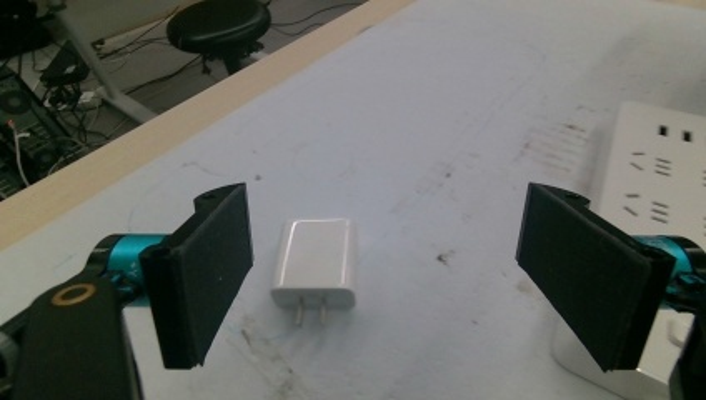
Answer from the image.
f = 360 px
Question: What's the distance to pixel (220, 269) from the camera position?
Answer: about 0.085 m

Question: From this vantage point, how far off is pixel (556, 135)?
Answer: about 0.301 m

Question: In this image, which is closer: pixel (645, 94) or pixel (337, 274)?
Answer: pixel (337, 274)

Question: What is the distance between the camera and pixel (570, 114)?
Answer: about 0.318 m

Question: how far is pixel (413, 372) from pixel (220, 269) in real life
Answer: about 0.142 m

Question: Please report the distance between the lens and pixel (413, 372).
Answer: about 0.188 m

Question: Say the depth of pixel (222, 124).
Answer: about 0.341 m

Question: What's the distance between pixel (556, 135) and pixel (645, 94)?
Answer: about 0.112 m

